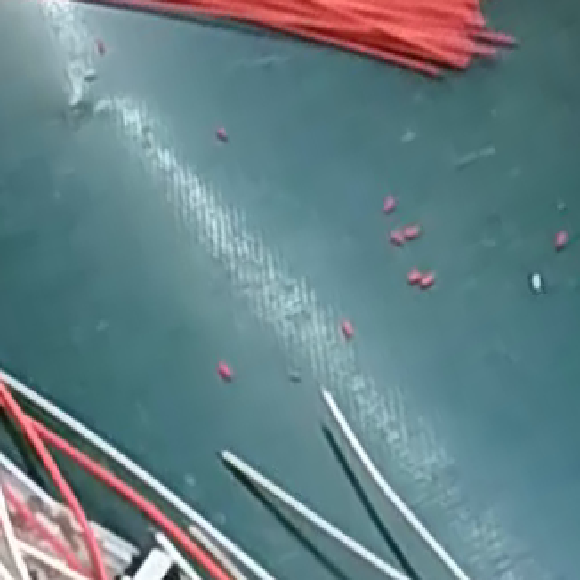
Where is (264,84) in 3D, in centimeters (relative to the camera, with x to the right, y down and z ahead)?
(-0.6, -5.1, 31.0)

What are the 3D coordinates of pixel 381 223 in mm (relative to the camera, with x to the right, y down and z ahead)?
(21, -15, 279)

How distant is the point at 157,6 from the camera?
331 mm

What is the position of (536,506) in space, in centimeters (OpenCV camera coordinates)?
(4.7, 4.1, 23.4)

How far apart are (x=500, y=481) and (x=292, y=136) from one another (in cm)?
10.2

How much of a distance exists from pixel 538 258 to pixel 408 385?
0.043 meters

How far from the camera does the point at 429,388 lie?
251 millimetres

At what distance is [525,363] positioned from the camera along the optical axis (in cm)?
25.3

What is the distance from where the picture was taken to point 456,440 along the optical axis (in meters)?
0.244

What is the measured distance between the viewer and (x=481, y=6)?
0.314 m

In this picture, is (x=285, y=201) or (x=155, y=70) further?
(x=155, y=70)

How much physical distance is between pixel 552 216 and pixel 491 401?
52 mm

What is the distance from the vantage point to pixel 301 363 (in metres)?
0.257

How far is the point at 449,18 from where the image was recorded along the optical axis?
1.022 ft

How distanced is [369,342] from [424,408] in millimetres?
21

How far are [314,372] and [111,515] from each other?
0.050 m

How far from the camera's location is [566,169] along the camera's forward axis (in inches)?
11.20

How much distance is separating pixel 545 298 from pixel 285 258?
5.7 centimetres

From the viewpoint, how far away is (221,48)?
1.052 feet

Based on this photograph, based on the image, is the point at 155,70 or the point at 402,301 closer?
the point at 402,301
